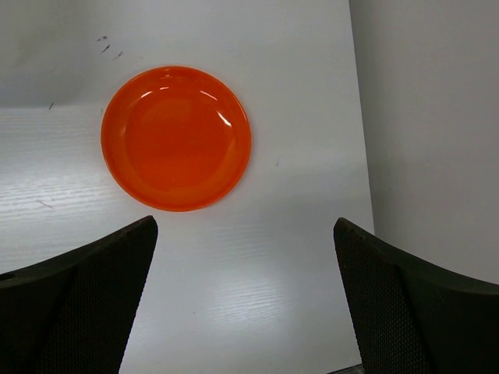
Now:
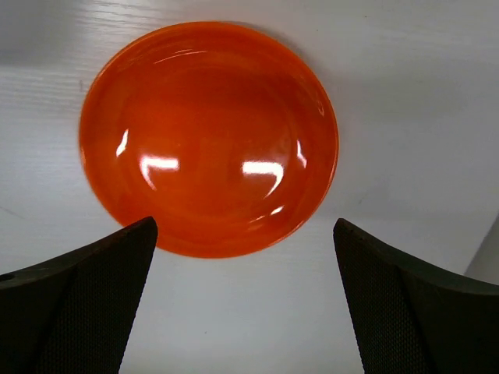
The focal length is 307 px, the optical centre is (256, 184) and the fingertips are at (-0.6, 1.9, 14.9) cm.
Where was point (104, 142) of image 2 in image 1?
[117, 148]
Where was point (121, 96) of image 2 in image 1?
[126, 118]
